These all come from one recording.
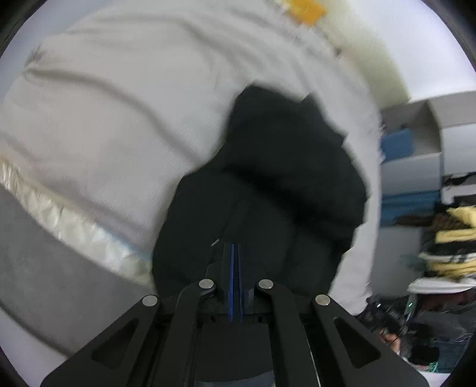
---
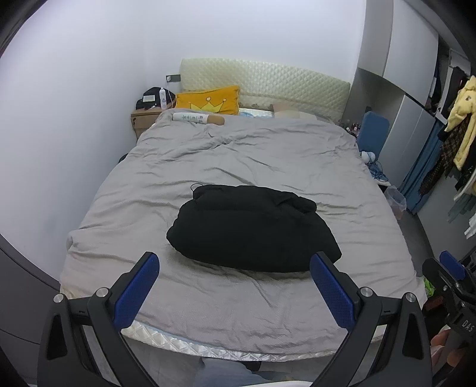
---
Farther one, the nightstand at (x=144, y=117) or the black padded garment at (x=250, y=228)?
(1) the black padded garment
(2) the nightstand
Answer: 2
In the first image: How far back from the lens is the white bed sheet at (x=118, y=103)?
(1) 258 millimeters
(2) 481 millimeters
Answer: 1
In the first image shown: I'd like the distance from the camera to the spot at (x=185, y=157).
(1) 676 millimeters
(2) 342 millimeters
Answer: 2
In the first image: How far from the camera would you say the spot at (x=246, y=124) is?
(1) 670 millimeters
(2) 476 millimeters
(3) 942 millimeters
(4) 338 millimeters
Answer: 4
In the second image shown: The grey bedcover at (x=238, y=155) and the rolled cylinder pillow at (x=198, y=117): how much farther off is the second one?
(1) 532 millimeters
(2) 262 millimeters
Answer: 2
